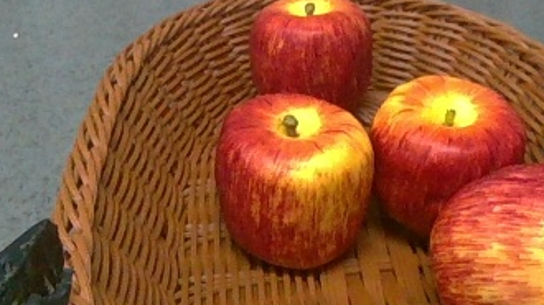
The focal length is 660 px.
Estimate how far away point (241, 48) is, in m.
0.407
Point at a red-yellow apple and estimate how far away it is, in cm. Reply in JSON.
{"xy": [521, 239], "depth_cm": 21.6}
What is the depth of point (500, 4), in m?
0.600
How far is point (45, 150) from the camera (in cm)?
38.1
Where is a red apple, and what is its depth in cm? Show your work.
Pixel: (294, 154)
Endpoints: (293, 94), (293, 267)
Span in pixels = 267 − 94 = 173 px
Actual span ≈ 7.5 cm
Depth = focal length × actual span / span in pixels = 660 × 7.5 / 173 = 28.6 cm
